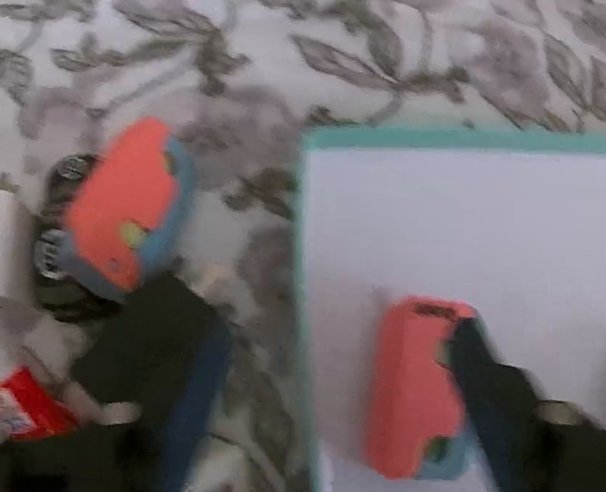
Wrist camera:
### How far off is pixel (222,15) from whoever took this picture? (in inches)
8.8

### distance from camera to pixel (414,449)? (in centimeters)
14.6

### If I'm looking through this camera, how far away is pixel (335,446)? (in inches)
6.5

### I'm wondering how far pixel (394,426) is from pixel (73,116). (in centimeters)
20.3

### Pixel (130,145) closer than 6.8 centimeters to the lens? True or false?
false

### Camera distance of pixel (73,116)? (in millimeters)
201

